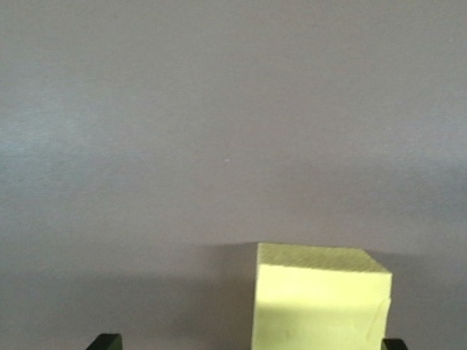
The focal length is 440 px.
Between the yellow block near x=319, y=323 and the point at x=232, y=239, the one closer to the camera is the yellow block near x=319, y=323.
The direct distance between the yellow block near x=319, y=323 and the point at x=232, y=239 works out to 7.8 cm.
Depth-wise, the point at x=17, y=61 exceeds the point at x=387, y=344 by 12.0 cm.
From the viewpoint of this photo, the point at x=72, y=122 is 25.5 cm away.
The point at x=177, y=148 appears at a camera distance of 25.2 cm.
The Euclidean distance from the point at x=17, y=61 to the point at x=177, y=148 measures 9.9 cm.
